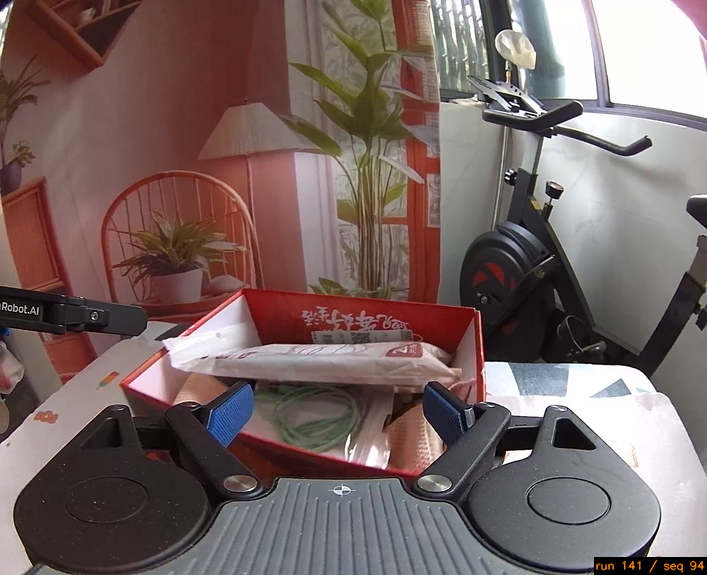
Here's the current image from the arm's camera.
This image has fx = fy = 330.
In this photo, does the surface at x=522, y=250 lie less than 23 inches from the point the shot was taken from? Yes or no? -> No.
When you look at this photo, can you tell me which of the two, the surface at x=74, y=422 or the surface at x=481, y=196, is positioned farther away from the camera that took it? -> surface at x=481, y=196
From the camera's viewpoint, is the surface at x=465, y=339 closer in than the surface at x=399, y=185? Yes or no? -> Yes.
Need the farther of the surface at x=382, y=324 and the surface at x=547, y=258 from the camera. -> surface at x=547, y=258
